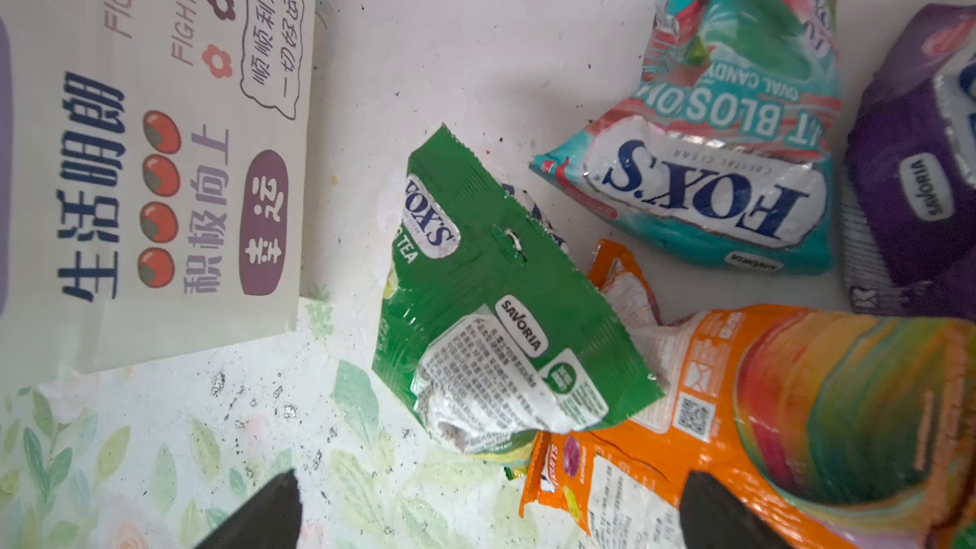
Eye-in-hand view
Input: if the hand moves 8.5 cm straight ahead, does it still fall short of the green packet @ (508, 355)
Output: No.
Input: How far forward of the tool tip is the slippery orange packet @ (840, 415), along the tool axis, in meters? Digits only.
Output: 0.021
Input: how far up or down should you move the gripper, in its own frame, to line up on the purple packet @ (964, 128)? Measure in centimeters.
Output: up: 6.6
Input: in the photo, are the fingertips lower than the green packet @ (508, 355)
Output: Yes.
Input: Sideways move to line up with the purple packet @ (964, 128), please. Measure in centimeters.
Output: right: 15.8
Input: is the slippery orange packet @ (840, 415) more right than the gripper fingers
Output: Yes.
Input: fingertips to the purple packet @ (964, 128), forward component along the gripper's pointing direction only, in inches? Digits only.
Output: 3.0
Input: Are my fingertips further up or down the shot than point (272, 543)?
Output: Up.
